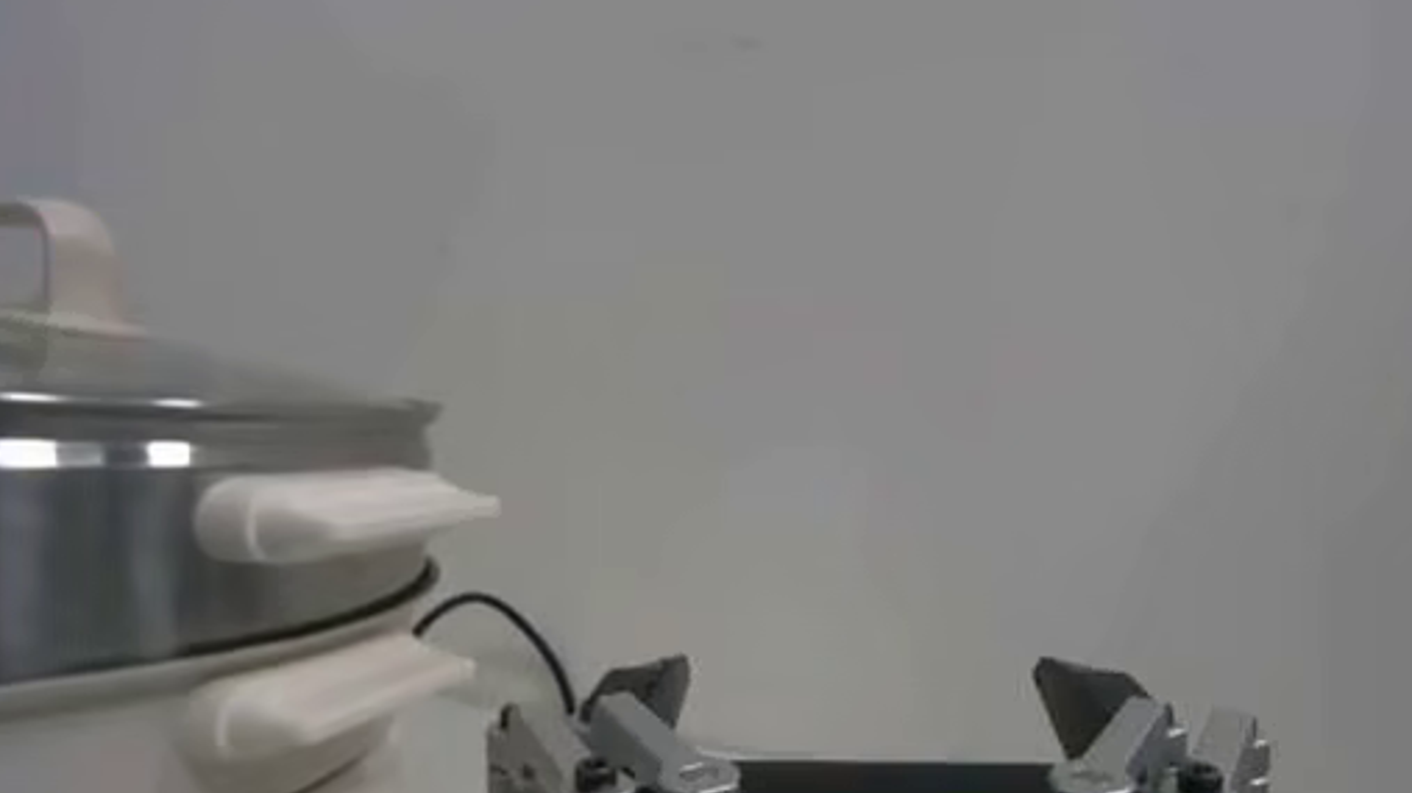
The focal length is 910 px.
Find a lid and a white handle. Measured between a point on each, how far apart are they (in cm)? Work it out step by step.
Lid: at (48, 363), depth ≈ 25.2 cm
White handle: at (271, 518), depth ≈ 25.1 cm
Difference in the image plane ≈ 7.7 cm
Depth difference = 25.2 - 25.1 = 0.1 cm
Straight-line distance = √(difference in the image plane² + depth difference²) = √(7.7² + 0.1²) = 7.7 cm
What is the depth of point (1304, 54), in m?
0.488
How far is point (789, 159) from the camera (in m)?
0.574
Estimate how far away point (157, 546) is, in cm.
24.4
